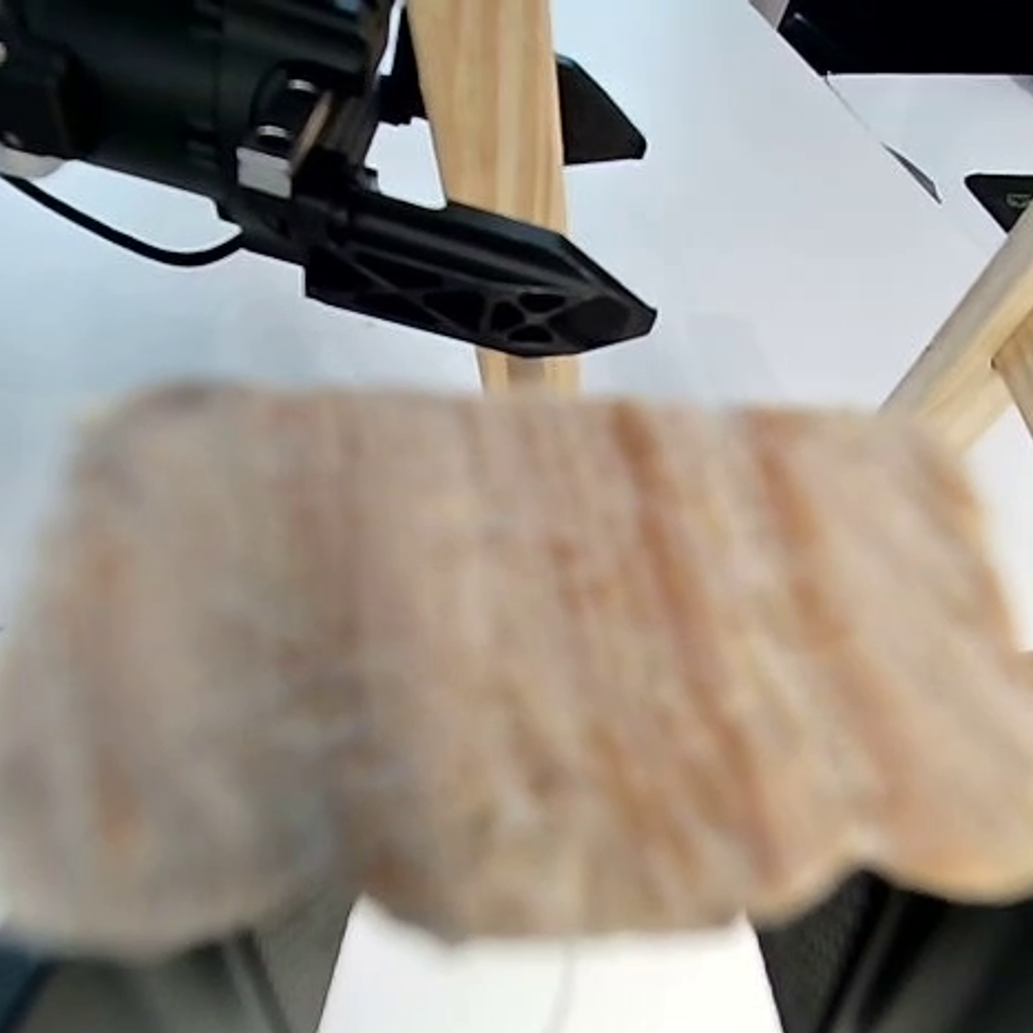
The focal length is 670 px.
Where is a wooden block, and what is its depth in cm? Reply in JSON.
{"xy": [746, 731], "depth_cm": 6.2}
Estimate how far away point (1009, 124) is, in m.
0.544
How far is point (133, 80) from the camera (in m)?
0.136
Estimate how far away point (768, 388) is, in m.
0.364
